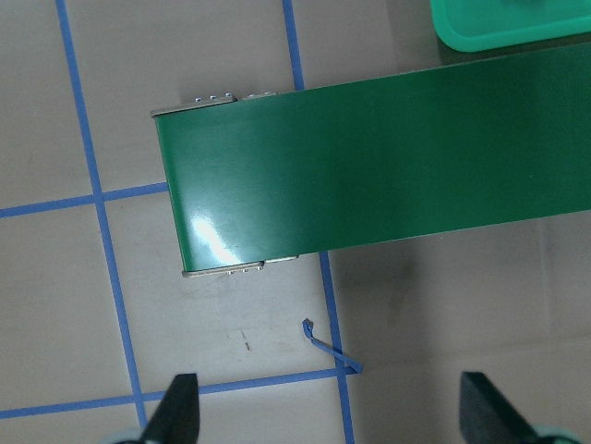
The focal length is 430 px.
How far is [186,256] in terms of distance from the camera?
1.335 ft

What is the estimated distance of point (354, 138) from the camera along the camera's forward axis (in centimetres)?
39.0

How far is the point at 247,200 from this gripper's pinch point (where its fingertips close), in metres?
0.26

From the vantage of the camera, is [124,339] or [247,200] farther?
[124,339]

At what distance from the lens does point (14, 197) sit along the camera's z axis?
479 millimetres

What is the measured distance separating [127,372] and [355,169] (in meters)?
0.35

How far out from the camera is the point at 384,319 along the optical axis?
482mm

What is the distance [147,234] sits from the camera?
0.48 metres

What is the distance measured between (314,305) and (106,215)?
9.99 inches

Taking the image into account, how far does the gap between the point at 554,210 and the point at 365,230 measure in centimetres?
17.5

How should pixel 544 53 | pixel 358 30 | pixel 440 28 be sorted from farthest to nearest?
pixel 358 30, pixel 440 28, pixel 544 53

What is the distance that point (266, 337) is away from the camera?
1.601 feet

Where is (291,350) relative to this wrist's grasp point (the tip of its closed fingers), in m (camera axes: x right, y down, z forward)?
(-0.021, 0.089, 0.328)

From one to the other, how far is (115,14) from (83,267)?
0.28 m

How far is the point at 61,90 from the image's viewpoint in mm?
465

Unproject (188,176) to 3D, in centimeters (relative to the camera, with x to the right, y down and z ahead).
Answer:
(-10.3, -4.2, 39.9)

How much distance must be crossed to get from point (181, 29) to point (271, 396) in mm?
420

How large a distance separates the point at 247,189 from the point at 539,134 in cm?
27.0

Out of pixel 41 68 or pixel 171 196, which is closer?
pixel 171 196

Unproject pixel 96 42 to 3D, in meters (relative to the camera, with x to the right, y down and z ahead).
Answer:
(-0.218, -0.193, 0.458)

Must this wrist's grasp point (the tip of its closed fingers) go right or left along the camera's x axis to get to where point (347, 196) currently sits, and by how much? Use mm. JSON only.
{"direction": "right", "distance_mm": 33}

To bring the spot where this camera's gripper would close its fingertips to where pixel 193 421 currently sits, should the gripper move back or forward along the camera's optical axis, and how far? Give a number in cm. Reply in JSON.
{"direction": "back", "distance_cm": 2.2}

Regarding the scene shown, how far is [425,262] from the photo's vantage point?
1.552 ft

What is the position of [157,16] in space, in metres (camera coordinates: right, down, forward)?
(-0.151, -0.218, 0.454)

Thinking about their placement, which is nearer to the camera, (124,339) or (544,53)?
(544,53)

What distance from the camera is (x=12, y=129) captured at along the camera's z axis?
1.544 ft

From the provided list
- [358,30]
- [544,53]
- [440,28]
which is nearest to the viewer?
[544,53]
